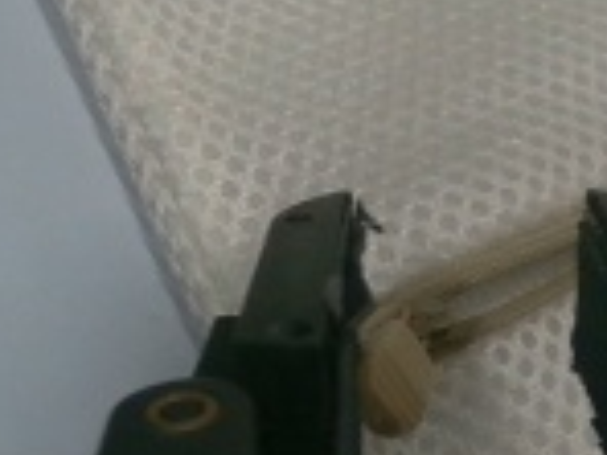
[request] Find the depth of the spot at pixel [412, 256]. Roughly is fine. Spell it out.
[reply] Thirteen centimetres.
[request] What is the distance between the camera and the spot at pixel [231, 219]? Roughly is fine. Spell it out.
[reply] Thirteen centimetres.
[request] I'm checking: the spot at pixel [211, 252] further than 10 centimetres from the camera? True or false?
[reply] True.
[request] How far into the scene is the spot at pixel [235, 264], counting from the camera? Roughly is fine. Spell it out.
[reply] Thirteen centimetres.
